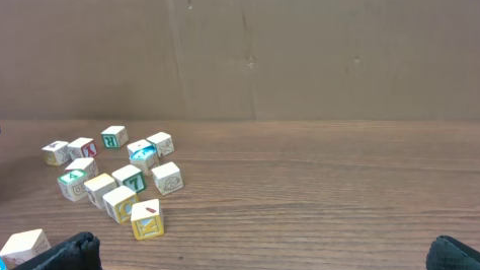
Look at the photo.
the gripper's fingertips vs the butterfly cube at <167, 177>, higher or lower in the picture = lower
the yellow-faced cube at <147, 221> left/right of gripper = left
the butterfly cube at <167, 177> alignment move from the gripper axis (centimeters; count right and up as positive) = (-14.1, -16.8)
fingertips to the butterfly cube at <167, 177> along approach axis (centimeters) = 30.2
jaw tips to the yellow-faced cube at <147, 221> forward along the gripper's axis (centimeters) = 21.7
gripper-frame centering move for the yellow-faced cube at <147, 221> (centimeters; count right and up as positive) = (-13.9, -17.2)
